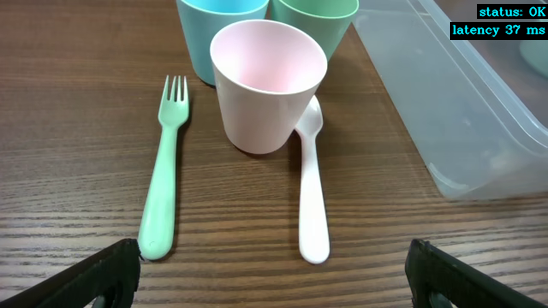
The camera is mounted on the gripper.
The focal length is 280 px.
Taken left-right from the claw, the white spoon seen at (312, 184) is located 3.1 cm to the right.
